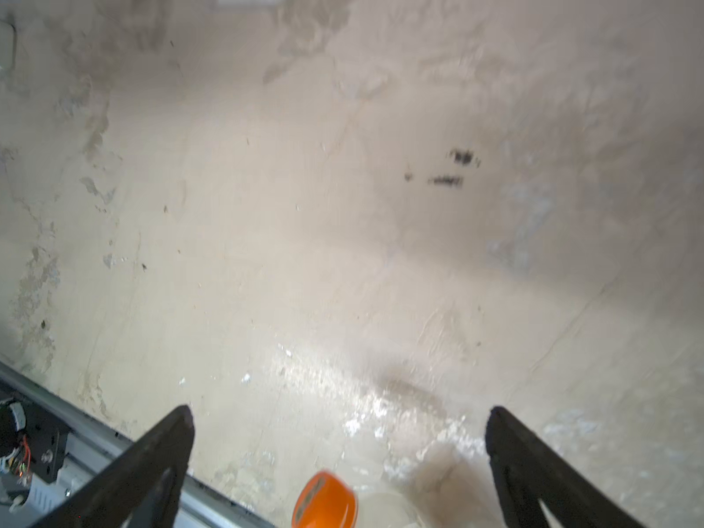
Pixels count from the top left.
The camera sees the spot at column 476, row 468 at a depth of 20.8 centimetres.
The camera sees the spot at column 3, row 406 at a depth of 37.4 centimetres.
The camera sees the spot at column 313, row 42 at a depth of 25.4 centimetres.
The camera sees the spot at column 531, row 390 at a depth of 19.8 centimetres.
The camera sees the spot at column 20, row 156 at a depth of 40.5 centimetres.
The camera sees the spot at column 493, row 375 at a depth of 20.5 centimetres.
